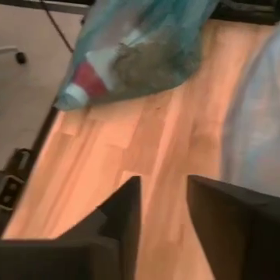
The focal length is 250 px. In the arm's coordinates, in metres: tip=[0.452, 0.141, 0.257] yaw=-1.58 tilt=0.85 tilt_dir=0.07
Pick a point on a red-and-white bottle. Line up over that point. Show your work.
Red-and-white bottle: at (88, 81)
Going straight down, the gripper lands at: (165, 244)
Error right in the picture ≈ -0.109 m
Error up in the picture ≈ 0.231 m
Picture right, in the arm's axes = (cos(yaw), sin(yaw)) = (cos(-1.58), sin(-1.58)) = (-0.009, -1.000)
Picture up, in the arm's axes = (-sin(yaw), cos(yaw)) = (1.000, -0.009)
Move = error right × picture right + error up × picture up = -0.109 × (-0.009, -1.000) + 0.231 × (1.000, -0.009) = (0.232, 0.107) m
Goal = tip + move = (0.452, 0.141) + (0.232, 0.107) = (0.684, 0.248) m
Distance to move = √(0.232² + 0.107²) = 0.255 m
Already lined up (within 0.02 m)? 0.255 ≥ 0.02, so no
